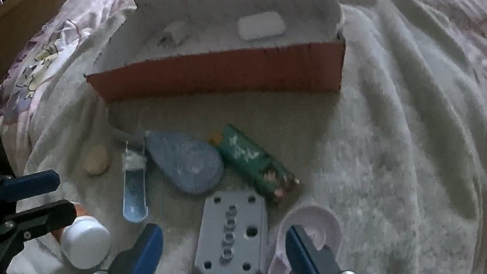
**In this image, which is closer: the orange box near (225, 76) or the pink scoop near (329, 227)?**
The pink scoop.

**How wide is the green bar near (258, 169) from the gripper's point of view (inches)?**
Roughly 1.0in.

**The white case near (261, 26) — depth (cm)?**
Roughly 24.1cm.

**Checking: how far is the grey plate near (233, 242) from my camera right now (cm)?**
Roughly 14.2cm.

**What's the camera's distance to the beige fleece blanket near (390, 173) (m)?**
Roughly 0.135m.

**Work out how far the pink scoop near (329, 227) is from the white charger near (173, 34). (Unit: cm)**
Roughly 28.7cm.

